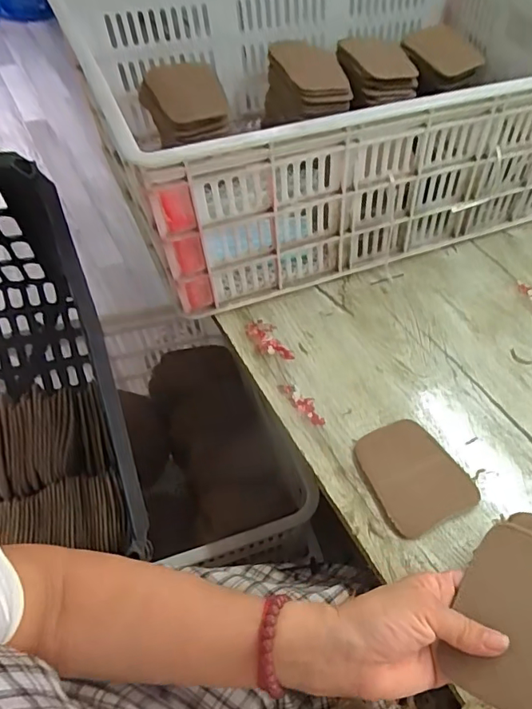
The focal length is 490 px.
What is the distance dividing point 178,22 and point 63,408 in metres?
0.560

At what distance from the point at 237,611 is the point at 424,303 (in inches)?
17.85

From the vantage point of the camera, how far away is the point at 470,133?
59.2 centimetres

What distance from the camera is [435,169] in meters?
0.612

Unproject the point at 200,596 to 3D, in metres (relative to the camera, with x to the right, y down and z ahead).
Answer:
(-0.042, 0.160, 0.305)

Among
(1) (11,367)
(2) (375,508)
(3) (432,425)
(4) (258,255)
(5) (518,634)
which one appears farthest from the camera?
(1) (11,367)

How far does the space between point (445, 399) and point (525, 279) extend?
0.819 ft

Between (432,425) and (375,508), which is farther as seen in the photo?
(432,425)

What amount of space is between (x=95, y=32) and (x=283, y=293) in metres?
0.441

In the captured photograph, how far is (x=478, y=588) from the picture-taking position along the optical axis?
297 millimetres

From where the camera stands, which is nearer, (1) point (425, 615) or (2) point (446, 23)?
(1) point (425, 615)

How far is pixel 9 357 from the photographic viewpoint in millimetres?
827

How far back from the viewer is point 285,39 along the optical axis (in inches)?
34.36

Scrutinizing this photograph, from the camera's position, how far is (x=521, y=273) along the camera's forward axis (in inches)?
25.80

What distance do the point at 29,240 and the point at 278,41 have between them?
1.578 ft

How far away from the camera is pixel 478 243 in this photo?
702 mm

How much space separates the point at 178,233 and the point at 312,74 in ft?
1.580

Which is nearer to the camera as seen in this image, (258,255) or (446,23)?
(258,255)

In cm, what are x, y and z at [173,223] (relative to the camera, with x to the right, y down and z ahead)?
(-8.0, -11.3, 53.5)

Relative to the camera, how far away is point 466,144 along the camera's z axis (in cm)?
60.1

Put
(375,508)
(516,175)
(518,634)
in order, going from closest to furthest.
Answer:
(518,634) → (375,508) → (516,175)

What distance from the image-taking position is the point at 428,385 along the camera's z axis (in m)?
0.532

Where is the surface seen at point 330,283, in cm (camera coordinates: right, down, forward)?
(8.8, -7.9, 65.3)
